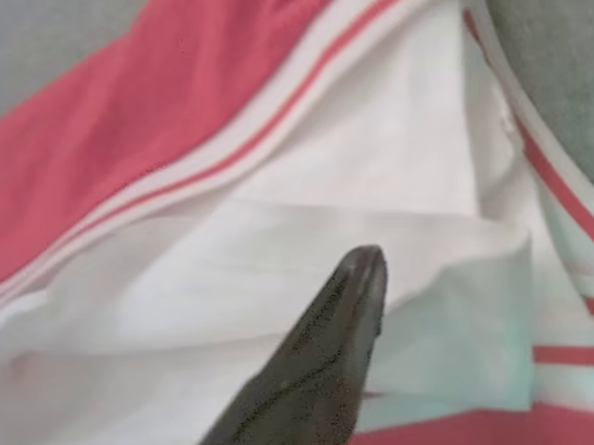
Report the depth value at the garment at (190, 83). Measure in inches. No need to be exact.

7in, roughly.

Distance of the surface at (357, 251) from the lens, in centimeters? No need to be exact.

I'd say 11cm.

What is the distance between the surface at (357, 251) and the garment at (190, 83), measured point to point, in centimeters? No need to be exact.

Looks like 9cm.

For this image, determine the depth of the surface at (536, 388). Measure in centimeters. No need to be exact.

It's roughly 12cm from the lens.

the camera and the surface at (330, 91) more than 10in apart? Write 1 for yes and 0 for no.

0

